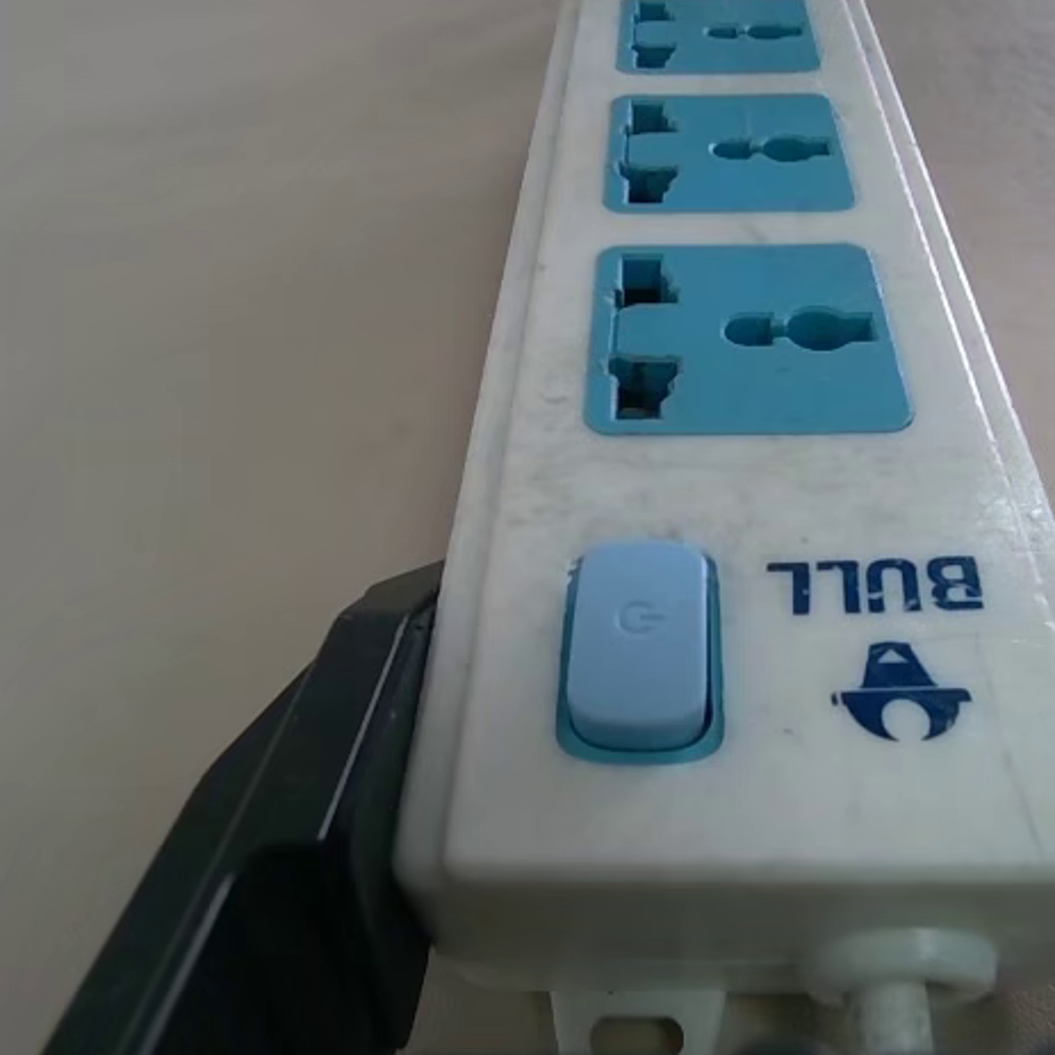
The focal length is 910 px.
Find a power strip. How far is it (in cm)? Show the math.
Location: (762, 406)
Opposite edges: (438, 618), (1007, 410)
Size in pixels = sqrt((1007 - 438)^2 + (618 - 410)^2) = 606 px
Physical size: about 5.8 cm
Depth = focal length * physical size / size in pixels = 910 * 5.8 / 606 = 8.7 cm
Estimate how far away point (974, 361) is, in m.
0.094
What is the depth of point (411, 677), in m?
0.073
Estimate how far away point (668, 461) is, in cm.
8.6
